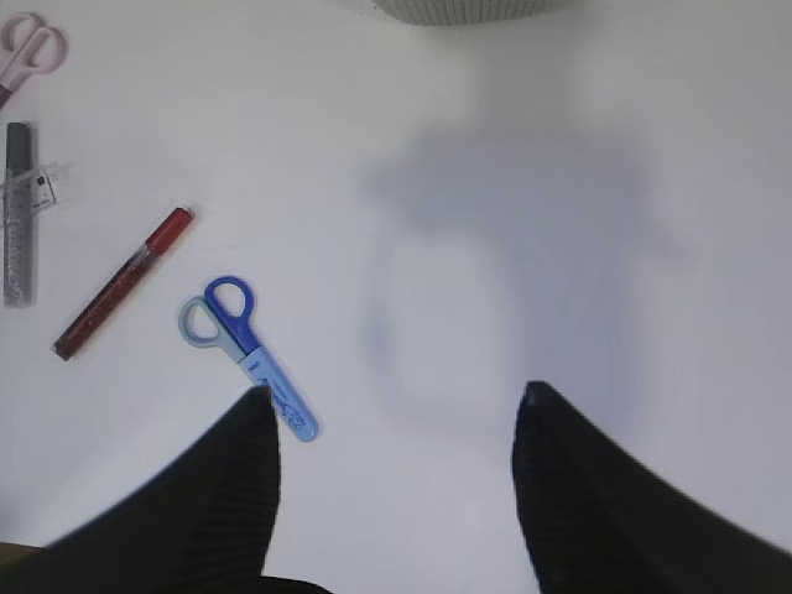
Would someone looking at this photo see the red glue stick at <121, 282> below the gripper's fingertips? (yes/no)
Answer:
no
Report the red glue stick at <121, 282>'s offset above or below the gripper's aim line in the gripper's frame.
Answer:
4.0 inches down
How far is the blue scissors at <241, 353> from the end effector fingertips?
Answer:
roughly 11.6 inches
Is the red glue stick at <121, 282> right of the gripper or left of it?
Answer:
left
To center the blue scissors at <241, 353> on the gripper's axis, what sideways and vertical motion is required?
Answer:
3.7 inches left, then 5.5 inches down
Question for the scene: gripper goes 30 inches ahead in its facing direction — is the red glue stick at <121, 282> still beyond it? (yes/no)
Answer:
no
